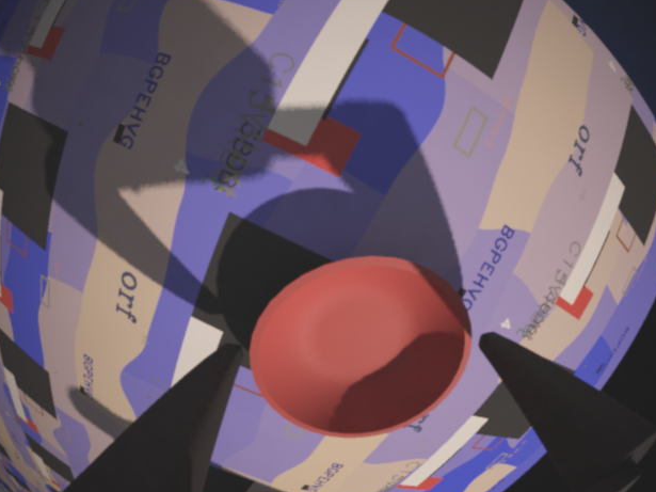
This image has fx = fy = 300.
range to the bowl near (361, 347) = 12.2 centimetres
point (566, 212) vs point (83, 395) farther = point (83, 395)
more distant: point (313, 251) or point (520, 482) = point (520, 482)
